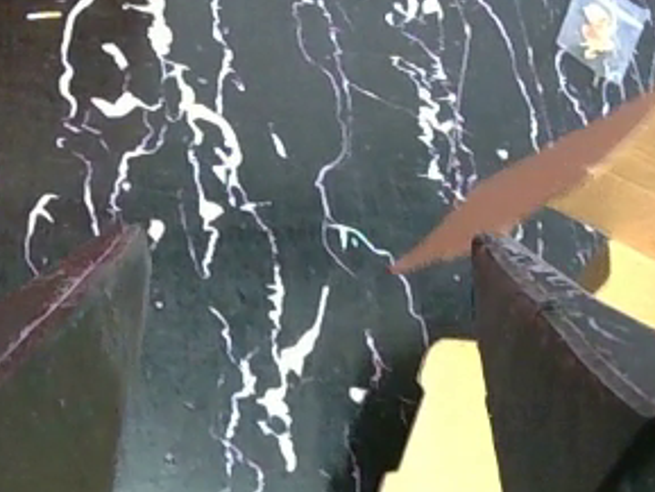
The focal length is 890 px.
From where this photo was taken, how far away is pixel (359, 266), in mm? approx. 333 mm
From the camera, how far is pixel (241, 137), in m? approx. 0.33 m
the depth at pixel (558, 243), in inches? approx. 15 in
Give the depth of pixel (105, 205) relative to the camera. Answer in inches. approx. 12 in
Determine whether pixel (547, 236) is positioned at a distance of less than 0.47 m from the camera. yes
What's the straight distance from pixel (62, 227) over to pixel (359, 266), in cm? approx. 11 cm
